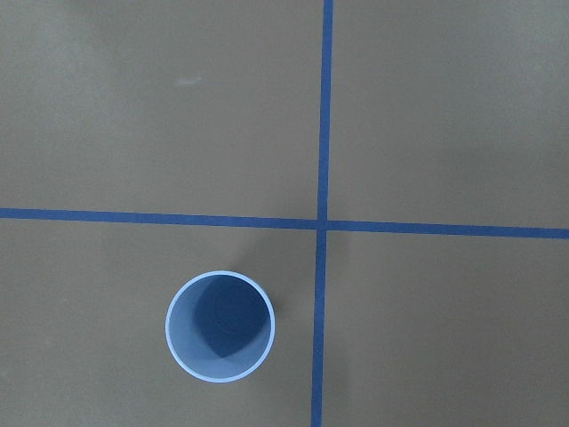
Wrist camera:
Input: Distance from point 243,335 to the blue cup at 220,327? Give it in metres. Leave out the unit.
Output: 0.023
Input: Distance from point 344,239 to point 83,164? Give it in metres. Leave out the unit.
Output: 0.272
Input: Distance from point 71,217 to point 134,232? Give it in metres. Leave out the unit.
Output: 0.065
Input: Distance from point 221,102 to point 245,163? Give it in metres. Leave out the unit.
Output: 0.067
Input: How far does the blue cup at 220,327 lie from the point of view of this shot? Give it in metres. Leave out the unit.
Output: 0.395
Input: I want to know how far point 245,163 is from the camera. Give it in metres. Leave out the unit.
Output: 0.414
